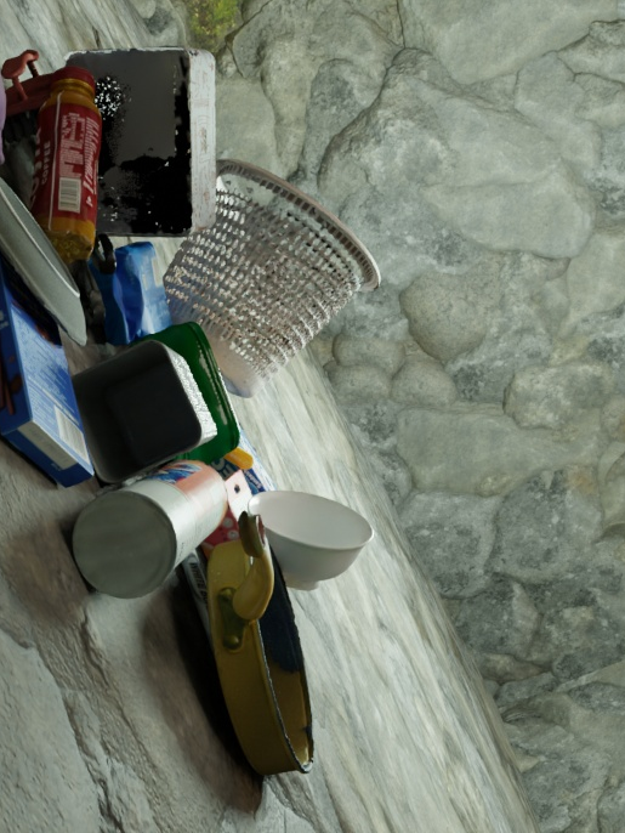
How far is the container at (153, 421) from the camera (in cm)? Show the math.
Opposite edges: (85, 435), (197, 385)
Real size across the line of sight: about 9.9 cm
Size in pixels = sqrt((197 - 85)^2 + (435 - 385)^2) = 123 px
Focal length: about 1110 px
Distance from the camera = focal length * real size / size in pixels = 1110 * 9.9 / 123 = 89.3 cm
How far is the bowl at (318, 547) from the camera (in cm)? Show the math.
Opposite edges: (264, 491), (314, 589)
Real size across the line of sight: about 10.2 cm
Size in pixels = sqrt((314 - 264)^2 + (589 - 491)^2) = 110 px
Distance from the camera = focal length * real size / size in pixels = 1110 * 10.2 / 110 = 102.9 cm
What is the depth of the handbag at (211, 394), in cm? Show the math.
Opposite edges: (171, 325), (216, 461)
Real size across the line of sight: about 13.1 cm
Size in pixels = sqrt((216 - 171)^2 + (461 - 325)^2) = 143 px
Distance from the camera = focal length * real size / size in pixels = 1110 * 13.1 / 143 = 101.7 cm
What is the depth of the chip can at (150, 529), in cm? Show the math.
Opposite edges: (91, 587), (212, 466)
Real size across the line of sight: about 12.7 cm
Size in pixels = sqrt((212 - 91)^2 + (587 - 466)^2) = 171 px
Distance from the camera = focal length * real size / size in pixels = 1110 * 12.7 / 171 = 82.4 cm
